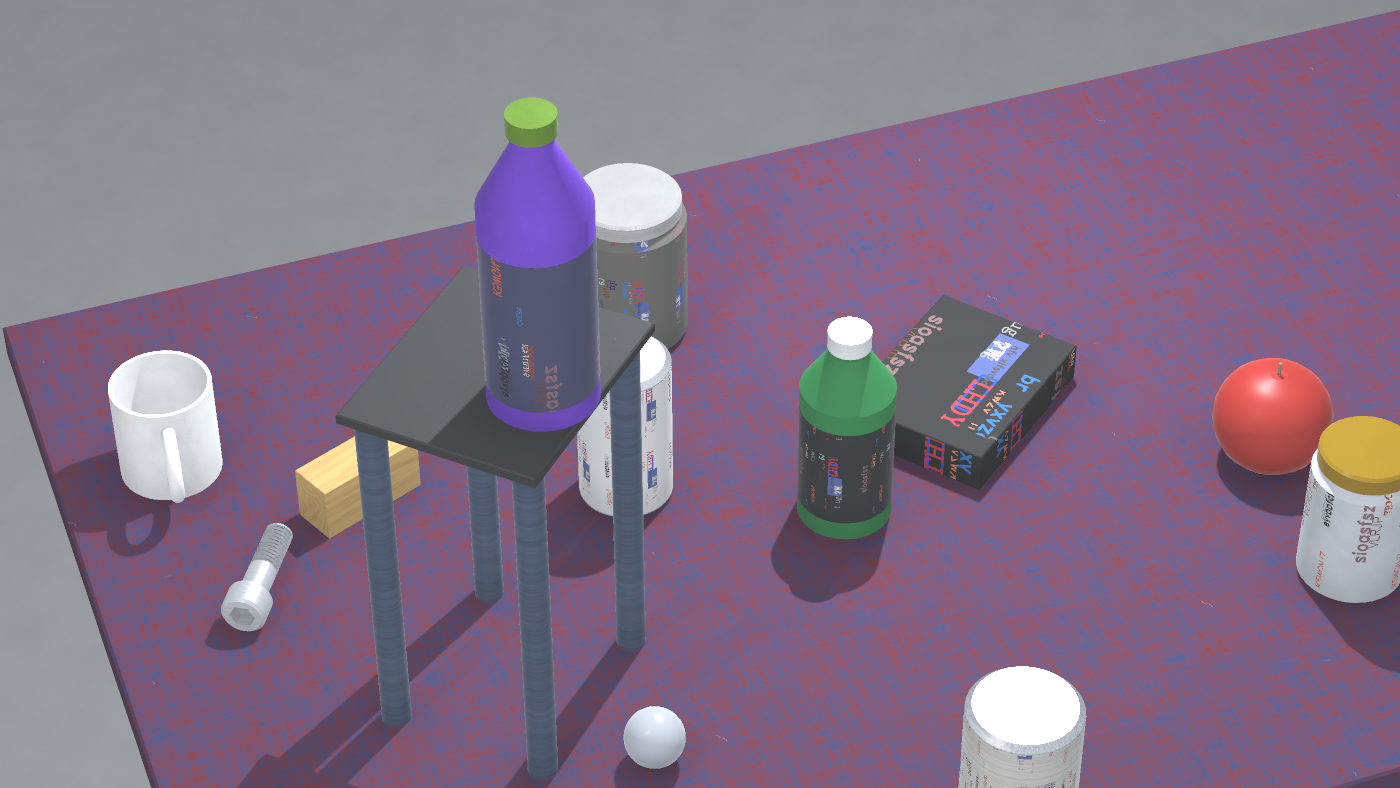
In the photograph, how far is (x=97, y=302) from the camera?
360.7 cm

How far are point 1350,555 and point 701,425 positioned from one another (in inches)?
18.66

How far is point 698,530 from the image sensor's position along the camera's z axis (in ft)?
7.45

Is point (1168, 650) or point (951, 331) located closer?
point (1168, 650)

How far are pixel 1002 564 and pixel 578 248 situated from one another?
0.51 metres

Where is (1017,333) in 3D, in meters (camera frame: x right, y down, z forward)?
(0.231, -0.044, 2.383)

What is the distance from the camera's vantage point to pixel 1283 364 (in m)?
2.29

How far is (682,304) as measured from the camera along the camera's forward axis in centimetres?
240.2

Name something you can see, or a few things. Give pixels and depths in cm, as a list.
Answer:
- bolt (257,582): 219.8 cm

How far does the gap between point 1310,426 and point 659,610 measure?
470mm

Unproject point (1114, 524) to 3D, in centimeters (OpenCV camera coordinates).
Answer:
(28.8, 9.1, 227.4)

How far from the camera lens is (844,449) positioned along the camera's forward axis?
7.249ft

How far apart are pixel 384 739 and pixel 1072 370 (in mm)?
595

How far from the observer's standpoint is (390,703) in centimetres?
211.7

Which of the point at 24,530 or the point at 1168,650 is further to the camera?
the point at 24,530

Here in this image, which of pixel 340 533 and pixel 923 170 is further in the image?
pixel 923 170

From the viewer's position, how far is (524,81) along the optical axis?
392.2 cm

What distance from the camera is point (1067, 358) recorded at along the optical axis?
236.5 cm
